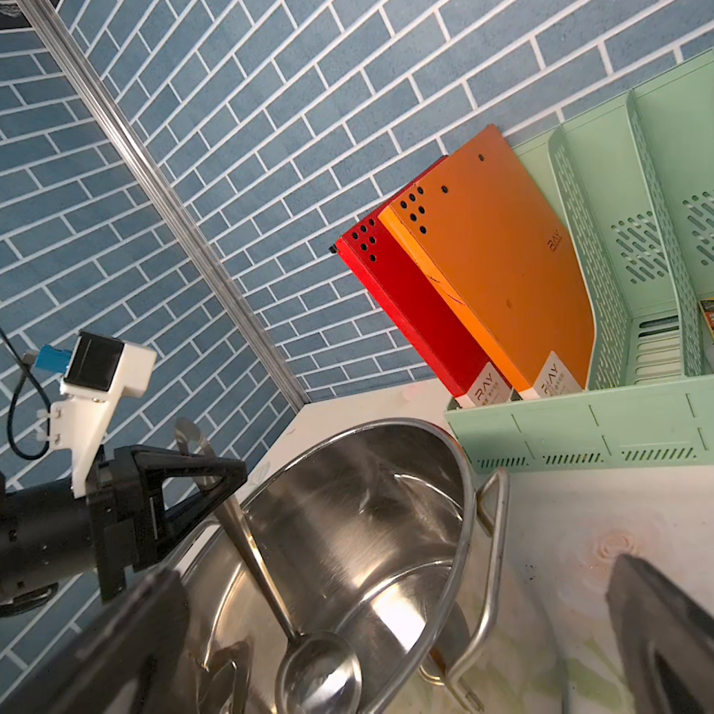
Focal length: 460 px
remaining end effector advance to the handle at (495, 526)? approx. 124 mm
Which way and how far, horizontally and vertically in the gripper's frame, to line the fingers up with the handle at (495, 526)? 61 mm to the right; 129 mm down
